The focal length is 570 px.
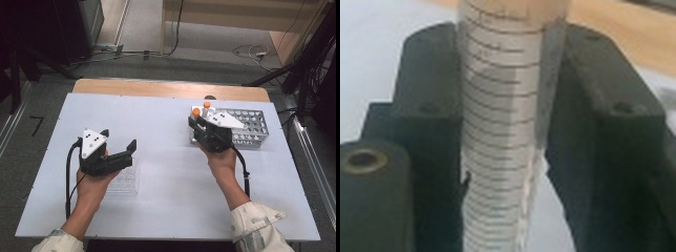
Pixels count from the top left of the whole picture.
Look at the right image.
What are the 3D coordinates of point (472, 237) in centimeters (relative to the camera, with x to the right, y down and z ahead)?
(-0.7, 2.1, 10.8)

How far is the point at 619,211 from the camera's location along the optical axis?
82 millimetres

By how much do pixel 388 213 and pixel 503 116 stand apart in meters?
0.029

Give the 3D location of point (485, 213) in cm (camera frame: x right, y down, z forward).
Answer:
(-0.4, 1.5, 10.2)

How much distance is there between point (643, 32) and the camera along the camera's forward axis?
0.419 m

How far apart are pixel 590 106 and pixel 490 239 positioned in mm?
40

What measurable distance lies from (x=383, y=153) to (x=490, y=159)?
0.024 m

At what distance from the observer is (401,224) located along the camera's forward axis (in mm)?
61

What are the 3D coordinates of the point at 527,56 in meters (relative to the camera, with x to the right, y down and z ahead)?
(0.003, -0.009, 0.077)

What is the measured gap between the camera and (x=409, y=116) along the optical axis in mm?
75

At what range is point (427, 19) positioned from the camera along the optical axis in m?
0.385

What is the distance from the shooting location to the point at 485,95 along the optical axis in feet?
0.274

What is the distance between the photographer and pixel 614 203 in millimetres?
82

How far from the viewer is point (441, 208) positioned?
7.9 cm

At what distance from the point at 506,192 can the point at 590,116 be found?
0.084 ft

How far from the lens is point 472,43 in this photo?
0.255ft
